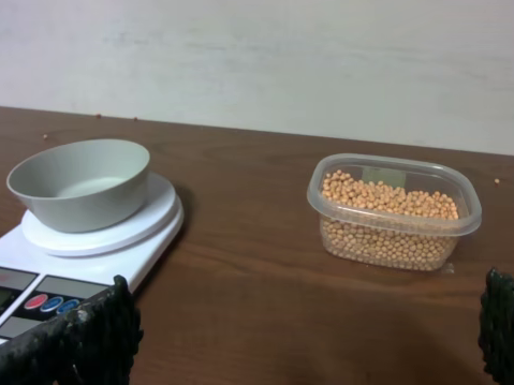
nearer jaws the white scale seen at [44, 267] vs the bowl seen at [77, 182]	The white scale.
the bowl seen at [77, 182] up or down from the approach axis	Down.
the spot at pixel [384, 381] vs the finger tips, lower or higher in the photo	Lower.
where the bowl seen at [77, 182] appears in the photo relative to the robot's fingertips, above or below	Above.
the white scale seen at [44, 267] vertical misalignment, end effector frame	Down 11.2 cm.
